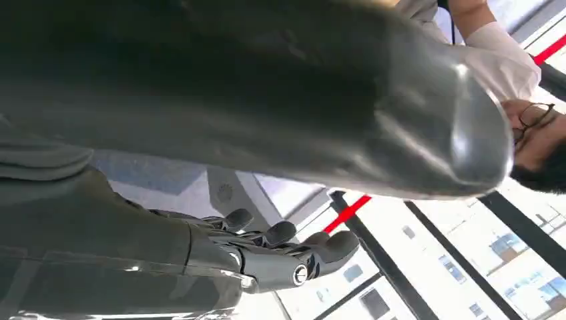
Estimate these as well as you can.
> camera to pixel (419, 298) distance pls
2.96 metres.
> Where along the depth axis is pixel (377, 221), counting from the camera?
3.37 metres.
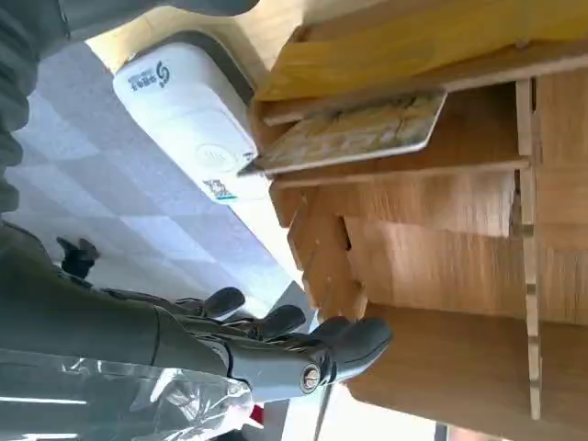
> camera to pixel (209, 244) distance pls
2.39 metres.
> Where along the depth axis is pixel (483, 266), counting from the camera?
0.20 metres.
